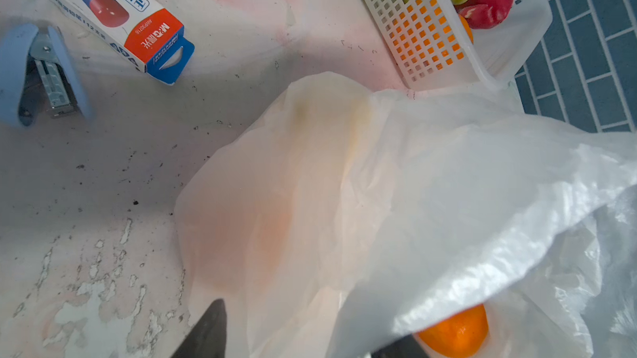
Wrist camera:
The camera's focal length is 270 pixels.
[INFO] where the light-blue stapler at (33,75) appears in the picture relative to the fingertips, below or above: above
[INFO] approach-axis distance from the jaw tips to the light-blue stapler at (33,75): 11.5 cm
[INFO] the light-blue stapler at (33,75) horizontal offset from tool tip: 17.3 cm to the left
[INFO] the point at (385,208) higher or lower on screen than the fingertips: higher
